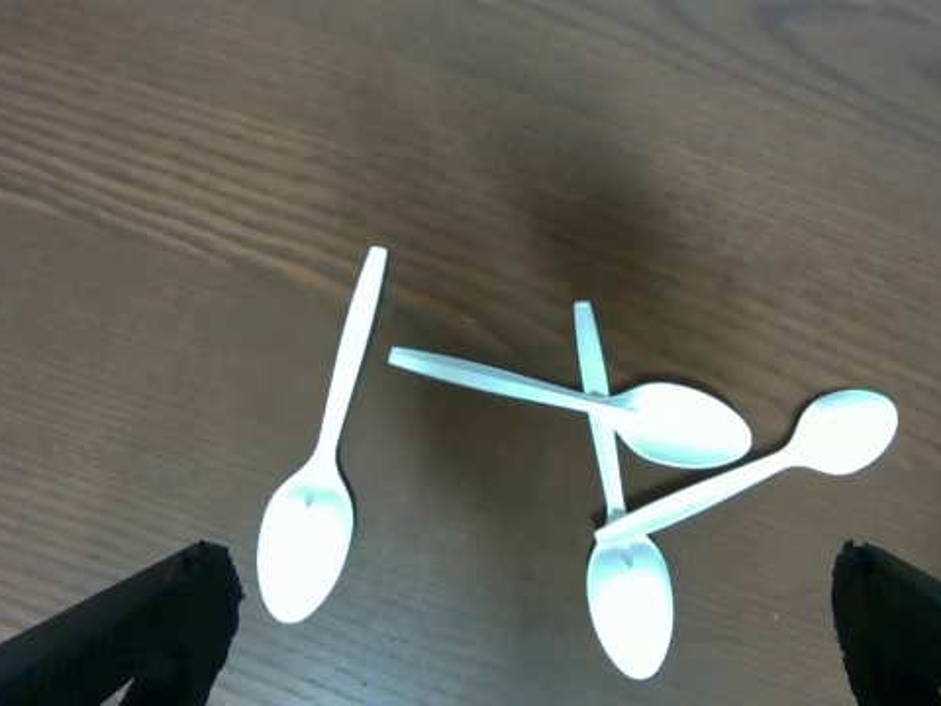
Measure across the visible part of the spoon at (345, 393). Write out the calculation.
Physical size: about 17.0 cm
Opposite edges: (280, 621), (386, 251)
Apparent size = sqrt((386 - 280)^2 + (621 - 251)^2) = 385 px
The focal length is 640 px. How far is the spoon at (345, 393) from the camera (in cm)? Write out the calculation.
Distance from the camera = focal length * physical size / apparent size = 640 * 17.0 / 385 = 28.3 cm
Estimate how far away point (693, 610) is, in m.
0.280
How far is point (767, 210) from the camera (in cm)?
34.3
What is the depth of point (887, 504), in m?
0.304
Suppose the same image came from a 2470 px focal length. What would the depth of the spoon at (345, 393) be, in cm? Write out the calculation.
Distance from the camera = focal length * physical size / apparent size = 2470 * 17.0 / 385 = 109.1 cm
